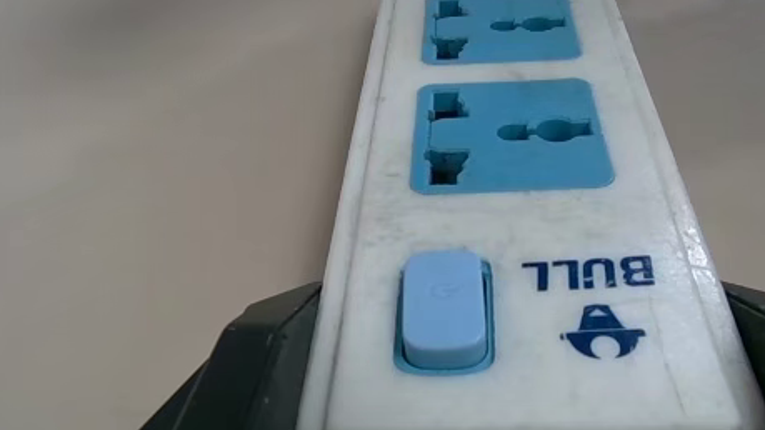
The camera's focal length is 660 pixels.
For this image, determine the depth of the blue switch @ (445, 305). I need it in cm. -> In camera coordinates, the blue switch @ (445, 305) has a depth of 8.2 centimetres.
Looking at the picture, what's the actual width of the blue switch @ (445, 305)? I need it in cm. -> The blue switch @ (445, 305) is approximately 1.2 centimetres in width.
